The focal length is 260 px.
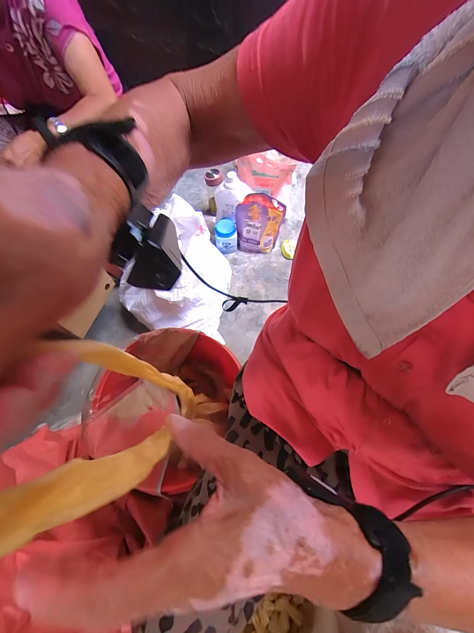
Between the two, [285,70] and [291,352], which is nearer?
[285,70]

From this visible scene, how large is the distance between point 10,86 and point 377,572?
1232 millimetres

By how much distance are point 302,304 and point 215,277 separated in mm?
619

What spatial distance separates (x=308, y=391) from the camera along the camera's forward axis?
331 mm

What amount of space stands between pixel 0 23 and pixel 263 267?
0.930 meters

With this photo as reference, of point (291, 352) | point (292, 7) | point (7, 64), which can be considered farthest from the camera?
point (7, 64)

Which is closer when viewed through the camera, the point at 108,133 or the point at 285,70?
the point at 108,133

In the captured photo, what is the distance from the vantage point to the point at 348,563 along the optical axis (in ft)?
0.482

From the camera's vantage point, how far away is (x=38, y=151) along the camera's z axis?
1.977 ft

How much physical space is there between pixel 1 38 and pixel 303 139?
2.998 ft

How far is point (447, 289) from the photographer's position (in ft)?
0.612

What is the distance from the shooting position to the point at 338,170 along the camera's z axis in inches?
7.24

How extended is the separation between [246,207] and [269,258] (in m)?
0.245

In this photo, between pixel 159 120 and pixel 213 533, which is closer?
pixel 213 533

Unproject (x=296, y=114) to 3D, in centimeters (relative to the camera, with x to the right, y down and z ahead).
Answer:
(4.7, -16.0, 20.7)

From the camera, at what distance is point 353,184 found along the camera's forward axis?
0.182m

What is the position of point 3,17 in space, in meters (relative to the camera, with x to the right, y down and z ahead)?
(-0.545, -0.697, 0.610)

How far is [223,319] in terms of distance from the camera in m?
0.952

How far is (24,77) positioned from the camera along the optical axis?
0.714 m

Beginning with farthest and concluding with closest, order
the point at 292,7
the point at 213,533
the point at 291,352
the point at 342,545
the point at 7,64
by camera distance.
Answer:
the point at 7,64 > the point at 291,352 > the point at 292,7 > the point at 342,545 > the point at 213,533

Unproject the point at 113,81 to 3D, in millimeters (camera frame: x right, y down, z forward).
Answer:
(-372, -709, 788)

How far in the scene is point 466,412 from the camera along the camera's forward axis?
0.711ft

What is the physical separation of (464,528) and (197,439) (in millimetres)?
220
